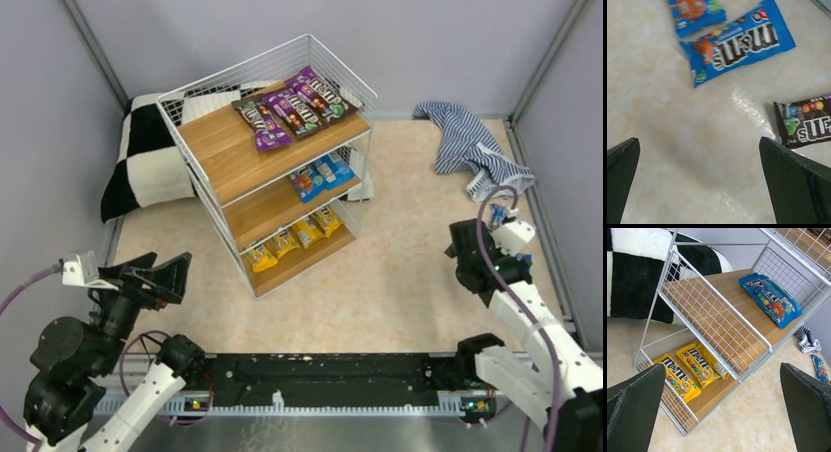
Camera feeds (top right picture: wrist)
Prompt: How far sideways must you move the gripper to be aligned with the loose blue bag at (x=737, y=44)? (Unit: centimetres) No need to be exact. Reply in plain English.
Response: 4 centimetres right or so.

Prompt: Would a 28 centimetres advance of the TCP along its approach vector fall short of the loose blue bag at (x=737, y=44)? (Y/N)
Response: N

